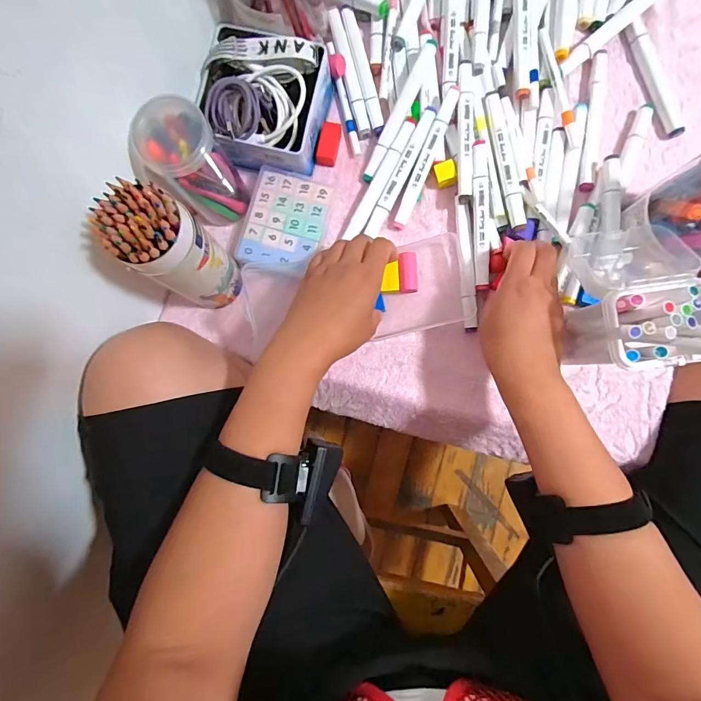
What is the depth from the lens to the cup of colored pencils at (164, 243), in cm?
36.8
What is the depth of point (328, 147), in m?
0.454
